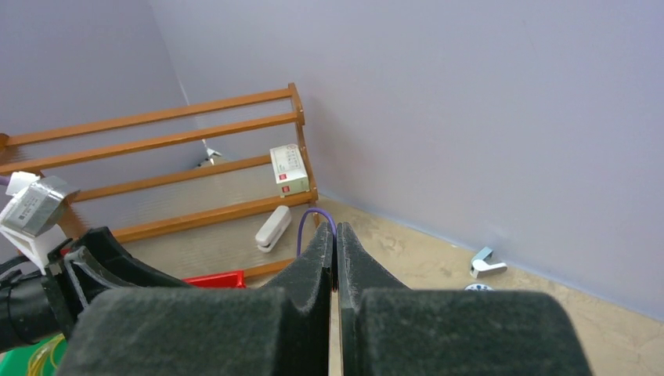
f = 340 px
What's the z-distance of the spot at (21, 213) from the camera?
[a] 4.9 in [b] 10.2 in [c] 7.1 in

b

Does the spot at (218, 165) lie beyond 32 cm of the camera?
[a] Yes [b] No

a

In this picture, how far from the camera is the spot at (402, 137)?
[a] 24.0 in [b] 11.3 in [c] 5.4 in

a

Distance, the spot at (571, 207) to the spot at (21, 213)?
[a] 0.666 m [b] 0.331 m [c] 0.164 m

a

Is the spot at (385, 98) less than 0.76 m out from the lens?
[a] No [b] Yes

b

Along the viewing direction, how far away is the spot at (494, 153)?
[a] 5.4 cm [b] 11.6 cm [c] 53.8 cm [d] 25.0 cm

c

